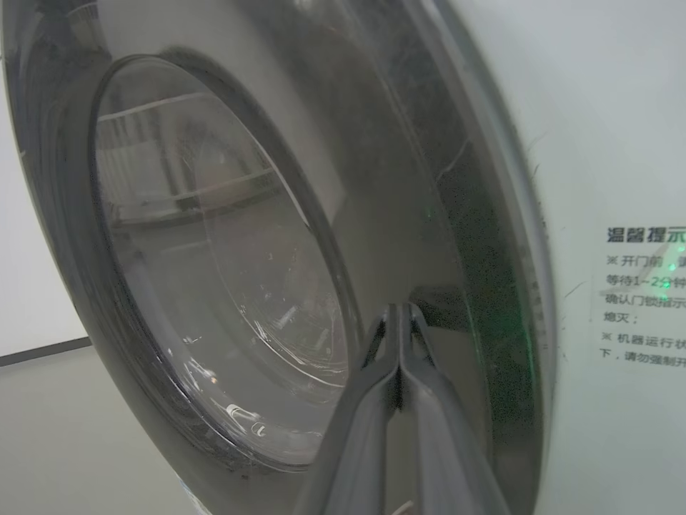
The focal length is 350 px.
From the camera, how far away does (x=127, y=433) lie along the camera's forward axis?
0.85 m

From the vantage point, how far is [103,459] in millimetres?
793

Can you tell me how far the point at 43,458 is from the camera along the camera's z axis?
0.84 m

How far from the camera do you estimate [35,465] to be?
818mm

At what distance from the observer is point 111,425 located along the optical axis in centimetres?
88.1

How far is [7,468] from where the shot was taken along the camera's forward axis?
32.38 inches

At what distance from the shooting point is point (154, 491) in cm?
67.1
